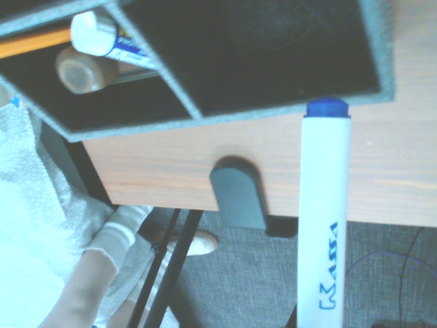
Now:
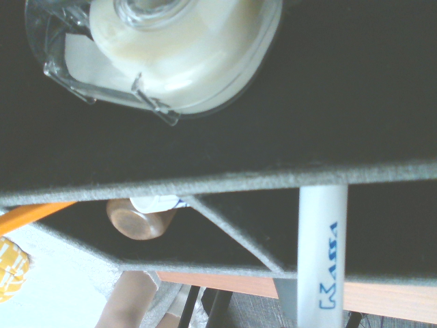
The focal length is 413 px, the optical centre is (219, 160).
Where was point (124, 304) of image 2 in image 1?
[83, 285]
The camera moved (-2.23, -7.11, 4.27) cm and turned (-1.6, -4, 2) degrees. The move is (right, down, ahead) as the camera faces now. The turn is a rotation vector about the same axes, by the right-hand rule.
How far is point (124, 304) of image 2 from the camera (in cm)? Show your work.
Same point in image 1: (83, 285)
Lens distortion: small
With the camera's turn undone = (83, 285) rotated by (1.6, 4, -2) degrees = (119, 274)
Parallax in y = 274 - 304 = -30 px
Pixels from centre = 274 - 160 = 114 px
Depth = (focal length * move down - pixels from centre * move ahead) / parallax = (413 * (-7.11) - 114 * 4.27) / (-30) = (-2936.43 - 486.78) / (-30) = -3423.21 / (-30) = 114.1 cm
